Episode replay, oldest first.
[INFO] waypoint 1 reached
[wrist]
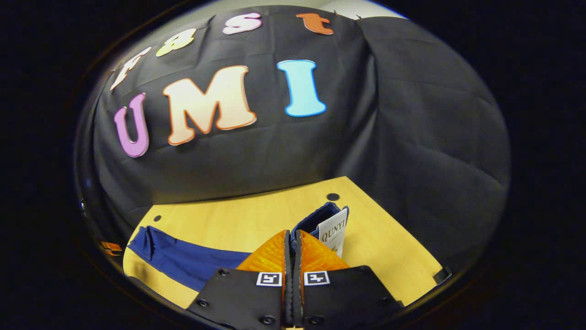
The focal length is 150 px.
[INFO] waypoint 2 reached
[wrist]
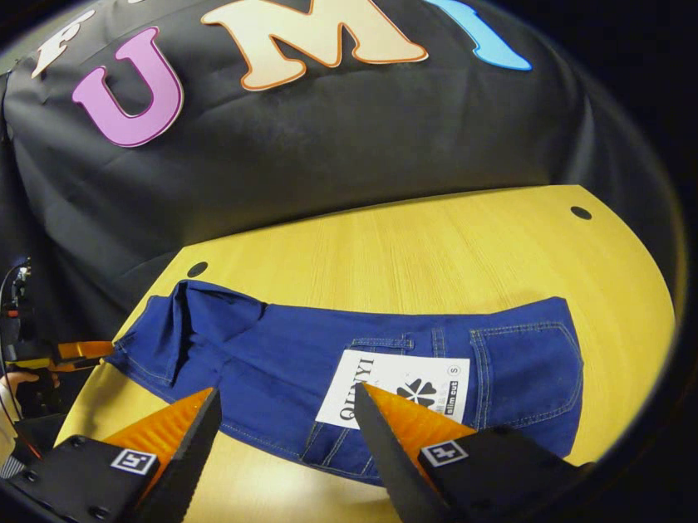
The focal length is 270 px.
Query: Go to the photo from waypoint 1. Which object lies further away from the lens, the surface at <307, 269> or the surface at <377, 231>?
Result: The surface at <377, 231>.
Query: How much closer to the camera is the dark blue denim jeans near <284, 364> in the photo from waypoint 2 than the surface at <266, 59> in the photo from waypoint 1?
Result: 11.6 centimetres.
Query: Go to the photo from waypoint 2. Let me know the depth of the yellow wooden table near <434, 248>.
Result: 42.2 centimetres.
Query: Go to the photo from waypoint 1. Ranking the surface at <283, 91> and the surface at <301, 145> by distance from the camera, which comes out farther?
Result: The surface at <301, 145>.
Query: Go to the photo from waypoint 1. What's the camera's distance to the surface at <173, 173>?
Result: 48.0 centimetres.
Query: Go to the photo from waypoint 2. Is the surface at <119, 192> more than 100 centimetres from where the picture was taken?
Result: No.
